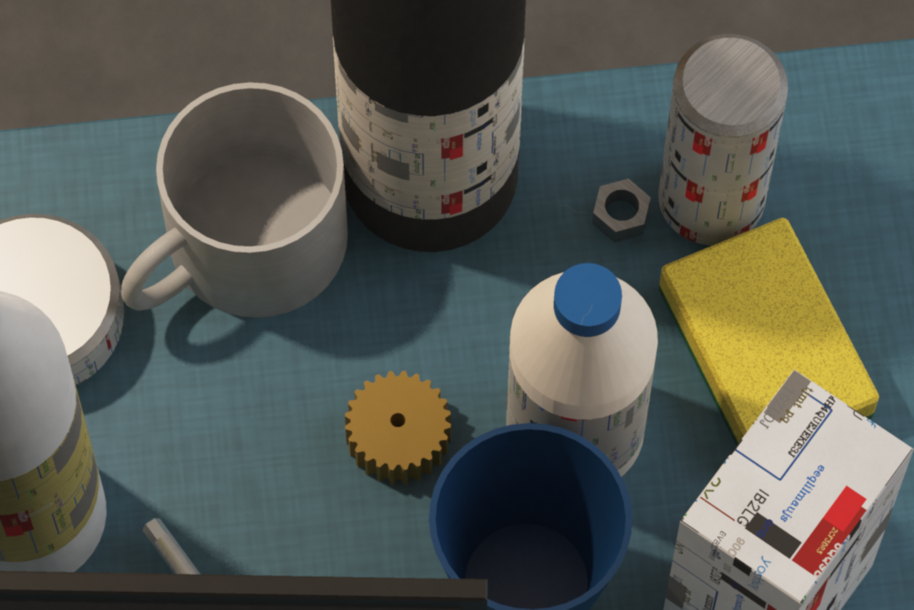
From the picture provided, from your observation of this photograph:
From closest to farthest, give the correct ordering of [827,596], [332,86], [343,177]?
[827,596] < [343,177] < [332,86]

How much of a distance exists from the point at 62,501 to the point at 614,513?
9.87 inches

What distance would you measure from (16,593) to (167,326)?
51.6 cm

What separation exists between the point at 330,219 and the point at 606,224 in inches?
5.75

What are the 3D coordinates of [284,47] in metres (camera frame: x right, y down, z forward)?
(-0.125, -0.186, 2.540)

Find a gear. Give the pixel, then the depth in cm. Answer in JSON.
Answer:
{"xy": [398, 427], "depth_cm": 168.0}

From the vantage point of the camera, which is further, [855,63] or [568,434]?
[855,63]

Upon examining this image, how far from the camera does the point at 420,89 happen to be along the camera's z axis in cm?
156.9

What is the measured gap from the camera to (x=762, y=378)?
1.684 m

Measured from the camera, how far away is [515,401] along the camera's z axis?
162.9 centimetres

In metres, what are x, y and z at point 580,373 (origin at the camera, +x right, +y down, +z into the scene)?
(0.055, 0.031, 1.572)

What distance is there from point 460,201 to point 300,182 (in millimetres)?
100

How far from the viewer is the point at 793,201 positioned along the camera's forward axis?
1.749m

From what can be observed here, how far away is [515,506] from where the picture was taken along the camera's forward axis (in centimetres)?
166.3

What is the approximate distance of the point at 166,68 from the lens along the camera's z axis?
2533 mm

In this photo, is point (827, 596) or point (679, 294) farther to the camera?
point (679, 294)

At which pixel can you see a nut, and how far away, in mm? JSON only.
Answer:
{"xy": [624, 194], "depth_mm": 1741}

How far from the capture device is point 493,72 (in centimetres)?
157.9

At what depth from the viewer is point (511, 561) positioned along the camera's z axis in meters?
1.672
